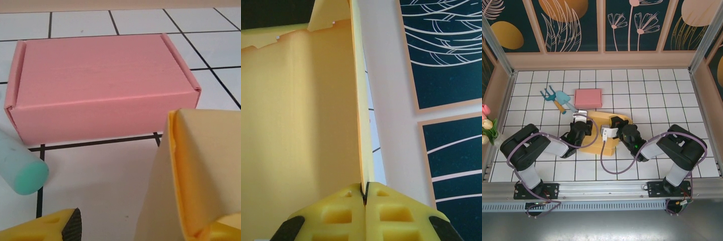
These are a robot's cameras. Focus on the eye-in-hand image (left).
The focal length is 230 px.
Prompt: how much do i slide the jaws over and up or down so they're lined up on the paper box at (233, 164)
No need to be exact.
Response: 27 millimetres to the right, 42 millimetres up

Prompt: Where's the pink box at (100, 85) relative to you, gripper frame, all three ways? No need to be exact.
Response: 17 millimetres to the left, 29 millimetres up, 113 millimetres forward

